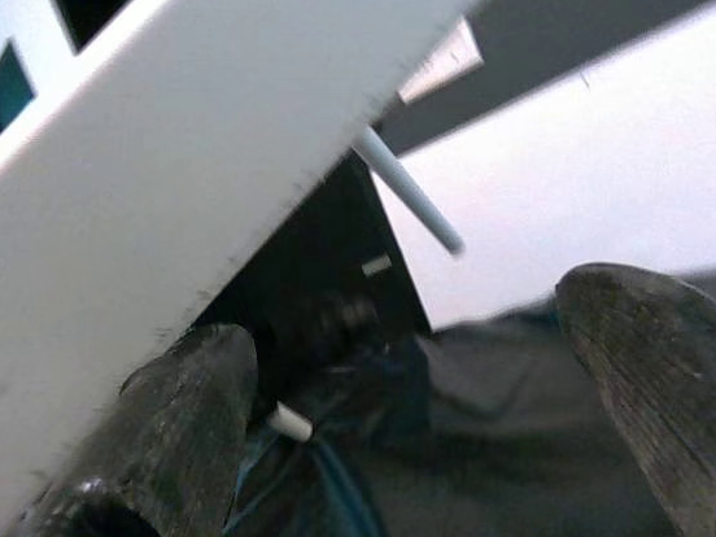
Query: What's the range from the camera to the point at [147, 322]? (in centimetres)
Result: about 7.9 centimetres
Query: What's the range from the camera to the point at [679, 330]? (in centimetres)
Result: about 7.1 centimetres
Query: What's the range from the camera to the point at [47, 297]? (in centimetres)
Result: about 7.6 centimetres
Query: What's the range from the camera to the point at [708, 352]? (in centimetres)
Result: about 6.6 centimetres
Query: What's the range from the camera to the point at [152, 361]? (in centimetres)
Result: about 8.3 centimetres
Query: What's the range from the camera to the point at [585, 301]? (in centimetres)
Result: about 9.3 centimetres
